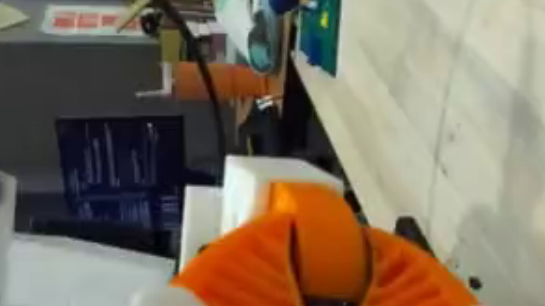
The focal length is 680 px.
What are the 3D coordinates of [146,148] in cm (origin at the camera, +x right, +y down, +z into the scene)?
(-40.2, -1.3, 221.9)

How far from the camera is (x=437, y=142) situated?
1.578 feet

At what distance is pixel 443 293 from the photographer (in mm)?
163

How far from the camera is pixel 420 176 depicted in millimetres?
511

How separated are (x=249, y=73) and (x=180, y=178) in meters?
0.676

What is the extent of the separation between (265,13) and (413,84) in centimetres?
110.0

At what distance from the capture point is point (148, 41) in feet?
12.099

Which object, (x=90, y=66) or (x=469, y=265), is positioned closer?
(x=469, y=265)

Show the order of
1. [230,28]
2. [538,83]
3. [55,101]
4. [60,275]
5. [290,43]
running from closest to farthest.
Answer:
[60,275]
[538,83]
[290,43]
[230,28]
[55,101]

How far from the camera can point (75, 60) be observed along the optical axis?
3.525 metres

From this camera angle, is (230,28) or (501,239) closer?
(501,239)

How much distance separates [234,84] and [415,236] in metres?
1.283

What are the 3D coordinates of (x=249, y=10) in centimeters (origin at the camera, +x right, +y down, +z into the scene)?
(-5.5, -34.2, 167.3)

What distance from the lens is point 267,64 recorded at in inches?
64.22

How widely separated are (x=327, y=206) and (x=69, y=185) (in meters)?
2.084

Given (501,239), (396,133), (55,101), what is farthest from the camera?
(55,101)

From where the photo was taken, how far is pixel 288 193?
7.66 inches

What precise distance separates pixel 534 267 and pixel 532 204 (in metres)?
0.034

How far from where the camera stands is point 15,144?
131.94 inches

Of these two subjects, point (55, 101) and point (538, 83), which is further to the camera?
point (55, 101)

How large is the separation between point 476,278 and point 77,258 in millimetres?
245

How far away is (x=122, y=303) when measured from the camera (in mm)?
307

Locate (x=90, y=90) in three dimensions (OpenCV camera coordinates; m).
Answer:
(-0.912, -0.311, 3.514)
